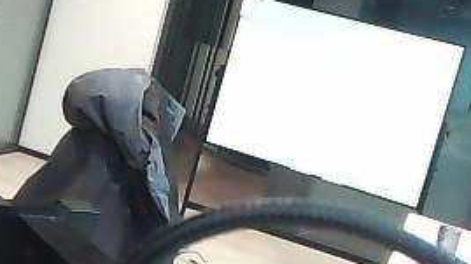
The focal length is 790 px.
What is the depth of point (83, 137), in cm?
150.7
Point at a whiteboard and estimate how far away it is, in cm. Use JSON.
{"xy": [331, 98], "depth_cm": 297.3}
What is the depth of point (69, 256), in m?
0.391
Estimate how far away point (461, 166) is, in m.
4.138
